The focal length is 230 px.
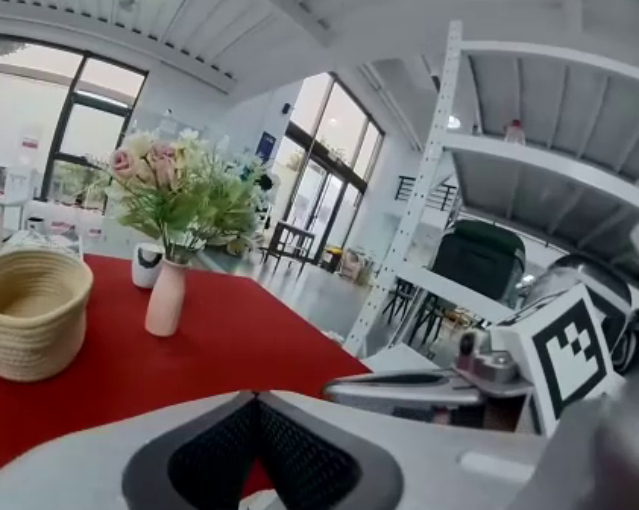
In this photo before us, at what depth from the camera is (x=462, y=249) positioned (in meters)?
0.78

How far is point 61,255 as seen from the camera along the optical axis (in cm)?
20.9

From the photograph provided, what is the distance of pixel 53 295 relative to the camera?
0.652ft

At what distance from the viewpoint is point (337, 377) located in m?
0.43

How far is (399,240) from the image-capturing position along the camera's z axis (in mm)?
716

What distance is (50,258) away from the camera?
197 millimetres

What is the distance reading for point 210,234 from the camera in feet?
1.08

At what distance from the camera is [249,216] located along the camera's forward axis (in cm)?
37.0
